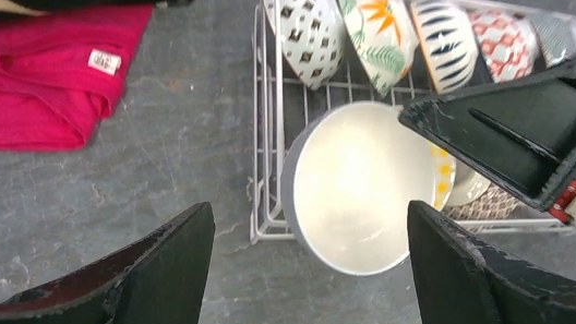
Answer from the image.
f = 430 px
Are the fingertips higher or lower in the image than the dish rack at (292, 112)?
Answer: Lower
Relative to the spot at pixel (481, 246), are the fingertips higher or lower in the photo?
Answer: Higher
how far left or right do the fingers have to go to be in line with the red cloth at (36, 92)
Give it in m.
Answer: 0.258 m to the left
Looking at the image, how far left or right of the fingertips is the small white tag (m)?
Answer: 0.208 m to the left
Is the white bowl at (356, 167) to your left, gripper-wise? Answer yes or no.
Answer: No
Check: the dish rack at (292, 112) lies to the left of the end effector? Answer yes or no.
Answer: Yes
